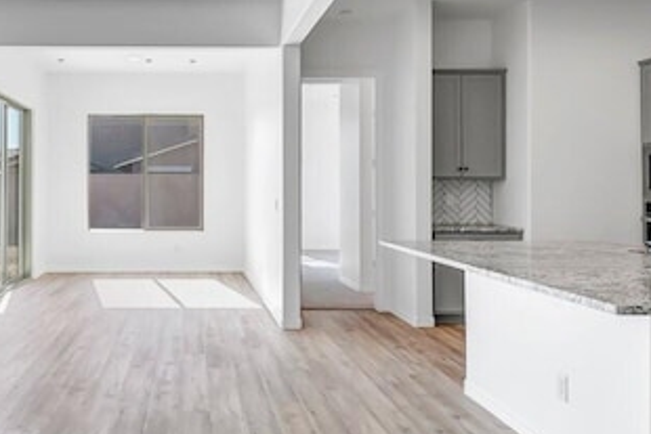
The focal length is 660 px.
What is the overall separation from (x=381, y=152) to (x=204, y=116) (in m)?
3.41

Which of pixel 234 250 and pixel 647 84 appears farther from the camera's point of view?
pixel 234 250

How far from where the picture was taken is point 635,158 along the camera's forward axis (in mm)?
6055

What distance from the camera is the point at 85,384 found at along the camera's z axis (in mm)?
3750

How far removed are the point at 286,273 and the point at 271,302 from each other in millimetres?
645

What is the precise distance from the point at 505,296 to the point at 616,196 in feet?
9.55

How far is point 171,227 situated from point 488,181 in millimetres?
4343

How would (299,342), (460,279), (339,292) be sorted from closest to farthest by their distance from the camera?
(299,342) → (460,279) → (339,292)

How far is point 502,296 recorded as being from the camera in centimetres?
362

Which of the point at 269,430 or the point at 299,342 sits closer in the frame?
the point at 269,430

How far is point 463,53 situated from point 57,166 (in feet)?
17.5

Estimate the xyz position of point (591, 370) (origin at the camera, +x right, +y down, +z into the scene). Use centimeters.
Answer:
(101, 60, 290)

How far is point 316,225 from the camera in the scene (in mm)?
11903

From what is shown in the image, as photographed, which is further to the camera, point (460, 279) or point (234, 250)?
point (234, 250)

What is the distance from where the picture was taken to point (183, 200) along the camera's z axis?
353 inches

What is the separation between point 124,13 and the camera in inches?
201

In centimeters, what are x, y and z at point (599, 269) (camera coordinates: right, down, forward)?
(103, 20, 285)

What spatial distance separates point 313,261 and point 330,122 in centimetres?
267

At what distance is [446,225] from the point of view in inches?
242

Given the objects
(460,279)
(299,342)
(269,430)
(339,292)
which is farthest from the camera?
(339,292)

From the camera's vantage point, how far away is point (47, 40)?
16.3 feet

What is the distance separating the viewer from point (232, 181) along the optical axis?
29.3ft

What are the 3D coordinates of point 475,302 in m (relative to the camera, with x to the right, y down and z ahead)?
(0.80, 0.47, 3.94)
